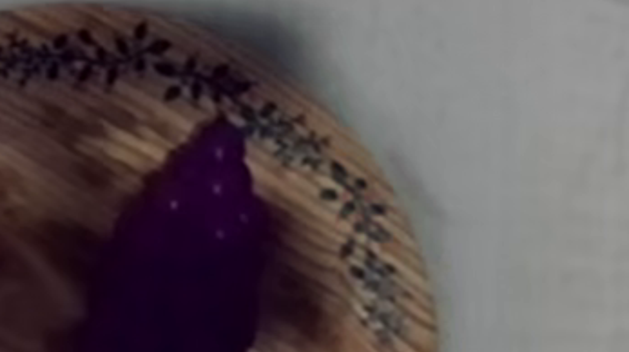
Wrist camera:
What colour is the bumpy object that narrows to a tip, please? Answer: Purple
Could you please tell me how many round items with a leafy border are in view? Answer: One
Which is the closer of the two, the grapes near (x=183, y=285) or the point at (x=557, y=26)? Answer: the grapes near (x=183, y=285)
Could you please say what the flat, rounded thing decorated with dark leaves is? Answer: A wooden board
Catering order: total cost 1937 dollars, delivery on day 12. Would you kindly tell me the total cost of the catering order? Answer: 1937 dollars
